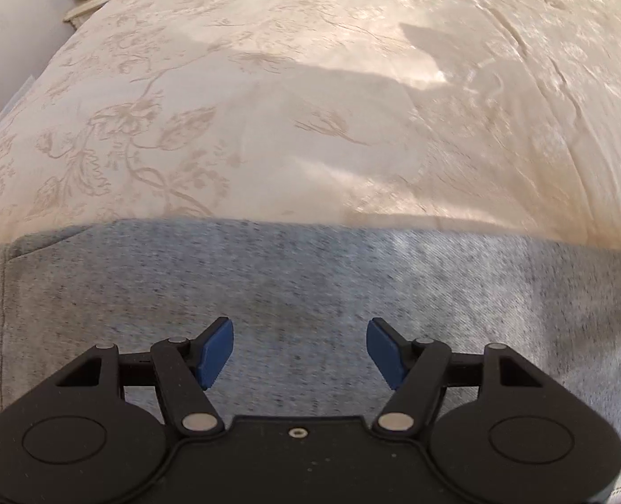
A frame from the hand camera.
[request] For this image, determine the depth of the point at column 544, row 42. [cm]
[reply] 32.3
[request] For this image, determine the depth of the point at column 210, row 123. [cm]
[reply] 26.9
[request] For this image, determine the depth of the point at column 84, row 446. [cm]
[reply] 4.3
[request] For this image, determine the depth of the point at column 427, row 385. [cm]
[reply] 7.4
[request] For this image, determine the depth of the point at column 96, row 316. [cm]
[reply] 18.6
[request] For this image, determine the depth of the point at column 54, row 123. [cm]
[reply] 30.8
